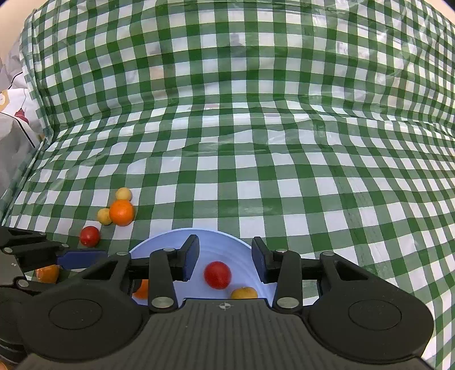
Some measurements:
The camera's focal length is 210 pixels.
Query: How wide is the tomato from the gripper's point of view (centimeters)?
Result: Side to side, the width of the tomato is about 3.3 cm.
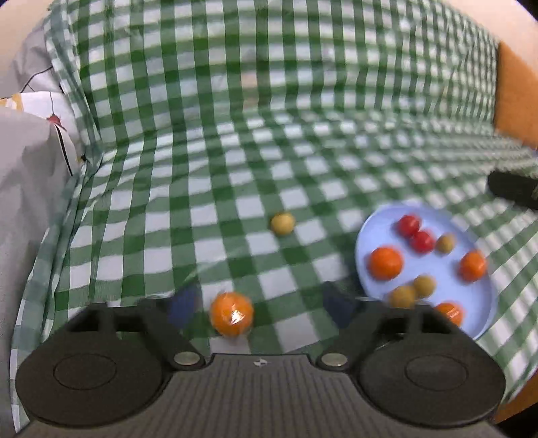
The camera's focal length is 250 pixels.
Query: How wide is the small yellowish fruit from the gripper's point of view (centimeters)?
Result: Side to side, the width of the small yellowish fruit is about 3.1 cm.
